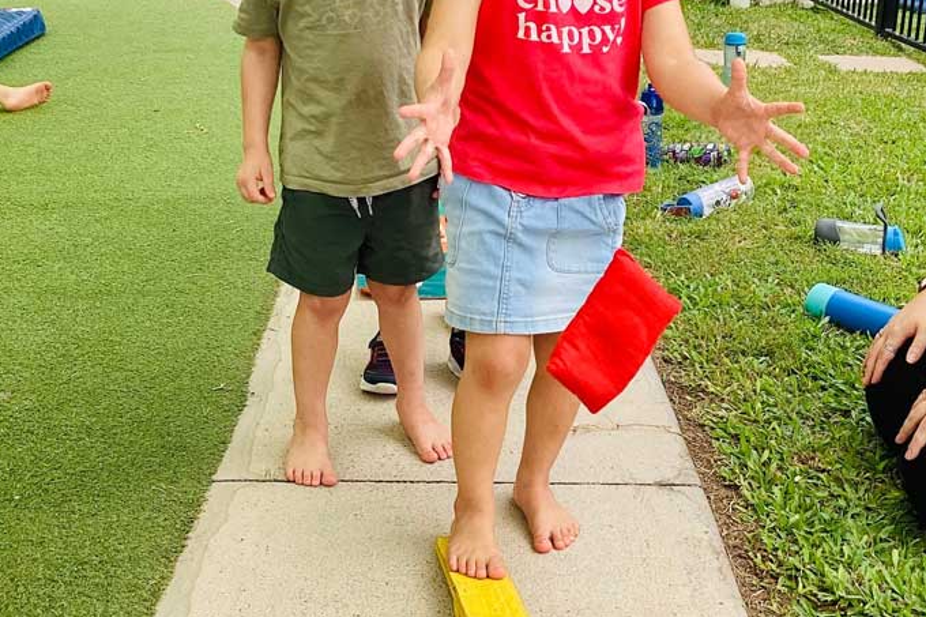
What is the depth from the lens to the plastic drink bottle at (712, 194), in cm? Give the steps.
Opposite edges: (665, 214), (750, 179)
True span across the line of sight ≈ 32.8 cm
Apparent span = √((750 - 665)² + (214 - 179)²) = 92 px
Focal length ≈ 1090 px
Distance from the camera = focal length × true span / apparent span = 1090 × 32.8 / 92 = 388.6 cm
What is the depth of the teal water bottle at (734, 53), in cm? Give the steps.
Opposite edges: (730, 31), (729, 82)
True span across the line of sight ≈ 18.3 cm
Apparent span = √((730 - 729)² + (82 - 31)²) = 51 px
Distance from the camera = focal length × true span / apparent span = 1090 × 18.3 / 51 = 391.1 cm
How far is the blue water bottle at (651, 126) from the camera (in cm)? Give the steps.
Opposite edges: (650, 84), (656, 167)
True span across the line of sight ≈ 33.5 cm
Apparent span = √((656 - 650)² + (167 - 84)²) = 83 px
Distance from the camera = focal length × true span / apparent span = 1090 × 33.5 / 83 = 439.9 cm
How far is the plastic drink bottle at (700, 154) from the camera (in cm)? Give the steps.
Opposite edges: (663, 154), (730, 154)
True span across the line of sight ≈ 27.7 cm
Apparent span = 730 - 663 = 67 px
Distance from the camera = focal length × true span / apparent span = 1090 × 27.7 / 67 = 450.6 cm
